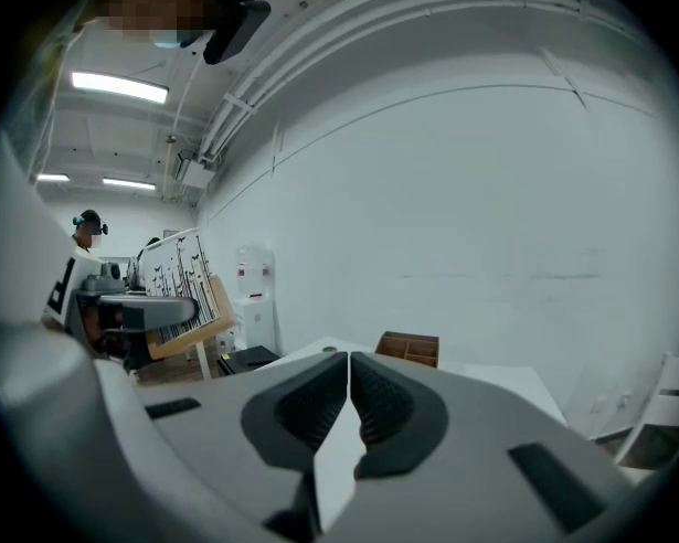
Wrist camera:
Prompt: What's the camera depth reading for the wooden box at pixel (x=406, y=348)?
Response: 0.485 meters.

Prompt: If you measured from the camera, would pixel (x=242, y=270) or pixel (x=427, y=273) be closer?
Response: Pixel (x=427, y=273).

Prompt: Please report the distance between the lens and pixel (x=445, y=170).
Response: 0.673 meters.

